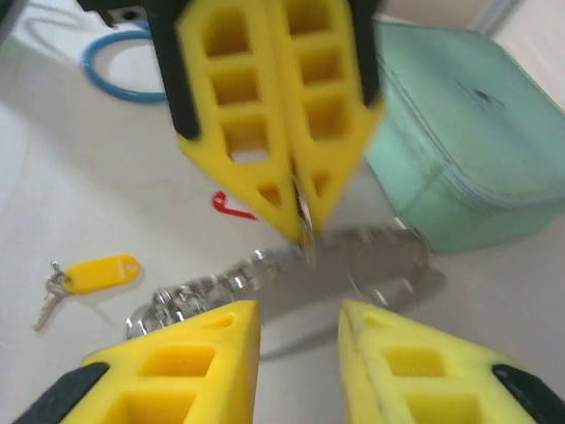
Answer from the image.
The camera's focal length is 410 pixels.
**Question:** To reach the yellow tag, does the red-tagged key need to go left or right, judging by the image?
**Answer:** left

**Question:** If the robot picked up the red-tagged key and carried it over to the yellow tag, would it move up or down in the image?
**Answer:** down

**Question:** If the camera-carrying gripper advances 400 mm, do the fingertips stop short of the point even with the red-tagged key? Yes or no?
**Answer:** no

